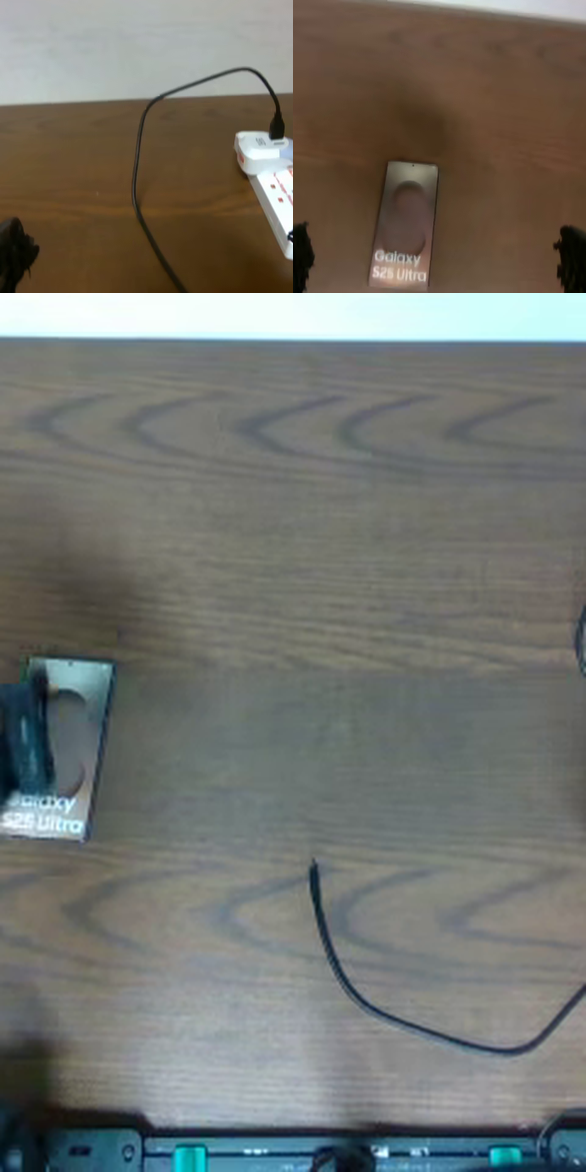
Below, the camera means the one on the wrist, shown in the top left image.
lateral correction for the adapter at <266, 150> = Right: 5.1 inches
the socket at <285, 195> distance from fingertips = 10.2 inches
